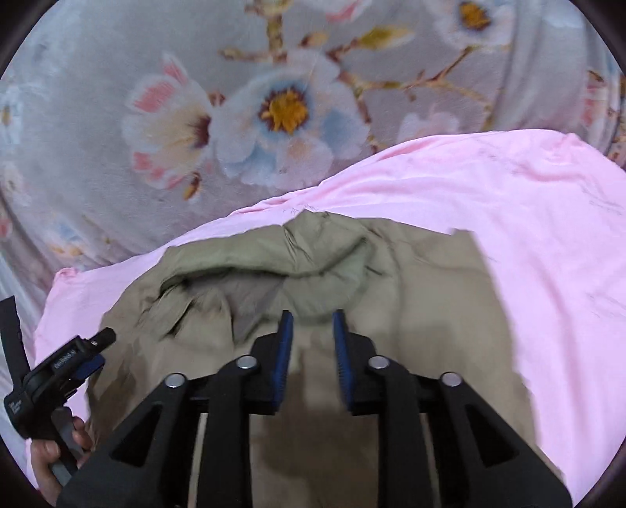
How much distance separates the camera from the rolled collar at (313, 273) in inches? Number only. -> 8.4
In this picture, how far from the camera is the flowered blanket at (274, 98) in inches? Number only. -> 10.1
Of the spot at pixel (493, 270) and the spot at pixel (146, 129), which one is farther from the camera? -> spot at pixel (146, 129)
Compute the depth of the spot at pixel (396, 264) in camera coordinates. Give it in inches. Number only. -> 7.7
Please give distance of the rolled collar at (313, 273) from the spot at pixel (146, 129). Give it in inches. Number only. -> 12.3
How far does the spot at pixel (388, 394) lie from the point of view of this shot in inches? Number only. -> 2.5
